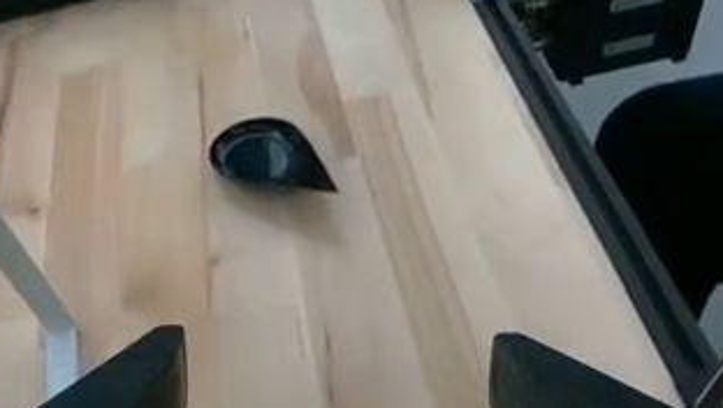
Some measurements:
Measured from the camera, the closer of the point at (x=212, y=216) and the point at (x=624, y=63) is the point at (x=212, y=216).
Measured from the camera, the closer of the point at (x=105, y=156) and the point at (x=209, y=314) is the point at (x=209, y=314).
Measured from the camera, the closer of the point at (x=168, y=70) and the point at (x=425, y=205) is the point at (x=425, y=205).
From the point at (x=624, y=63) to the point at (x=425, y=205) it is 392 mm.
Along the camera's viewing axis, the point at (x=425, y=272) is 360 mm out.
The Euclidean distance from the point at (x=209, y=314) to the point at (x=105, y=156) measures 139 mm.
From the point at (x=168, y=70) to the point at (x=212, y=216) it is 135 mm.
